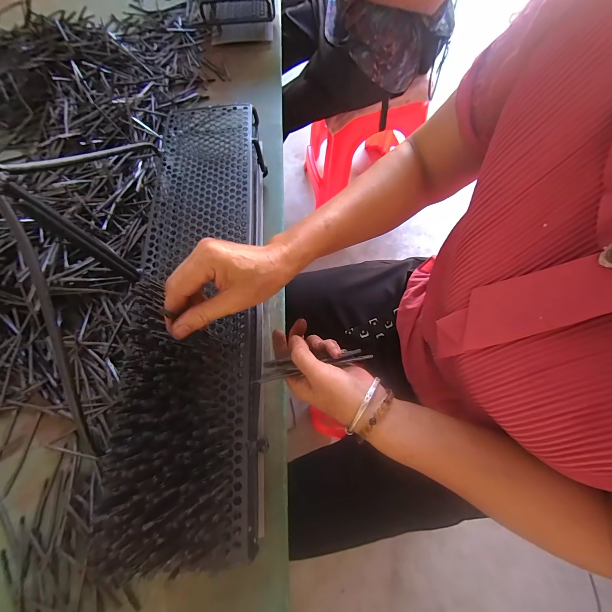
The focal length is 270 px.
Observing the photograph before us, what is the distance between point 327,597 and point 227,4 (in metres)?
1.477

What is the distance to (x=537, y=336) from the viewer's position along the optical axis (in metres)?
0.203

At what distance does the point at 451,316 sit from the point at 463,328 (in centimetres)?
1.8

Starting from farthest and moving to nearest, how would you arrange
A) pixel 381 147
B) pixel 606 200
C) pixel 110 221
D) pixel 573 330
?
1. pixel 381 147
2. pixel 110 221
3. pixel 573 330
4. pixel 606 200

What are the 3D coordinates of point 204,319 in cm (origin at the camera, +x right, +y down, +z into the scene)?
(-8.9, 1.2, 24.2)

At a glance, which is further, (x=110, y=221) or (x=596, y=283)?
(x=110, y=221)

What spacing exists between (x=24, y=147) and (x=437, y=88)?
100.2 centimetres

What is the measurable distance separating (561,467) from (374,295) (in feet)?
0.944

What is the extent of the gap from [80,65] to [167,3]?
37.7 centimetres

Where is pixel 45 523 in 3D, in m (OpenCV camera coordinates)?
(-0.312, 0.261, 0.329)

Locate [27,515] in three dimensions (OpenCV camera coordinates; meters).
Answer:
(-0.341, 0.257, 0.337)

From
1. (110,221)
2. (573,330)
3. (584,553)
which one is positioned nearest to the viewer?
(573,330)

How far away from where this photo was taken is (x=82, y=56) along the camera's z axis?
0.539 m

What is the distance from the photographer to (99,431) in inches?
14.02

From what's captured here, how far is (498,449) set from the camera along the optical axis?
0.246m

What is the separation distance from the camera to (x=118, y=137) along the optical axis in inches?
20.02

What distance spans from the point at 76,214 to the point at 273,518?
0.504 m

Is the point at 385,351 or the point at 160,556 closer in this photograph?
the point at 160,556

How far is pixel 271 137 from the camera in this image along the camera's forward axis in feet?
1.835

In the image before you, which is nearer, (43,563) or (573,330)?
(573,330)

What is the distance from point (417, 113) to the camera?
839 mm

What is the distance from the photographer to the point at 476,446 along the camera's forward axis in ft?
0.808

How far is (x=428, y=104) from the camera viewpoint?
0.794m
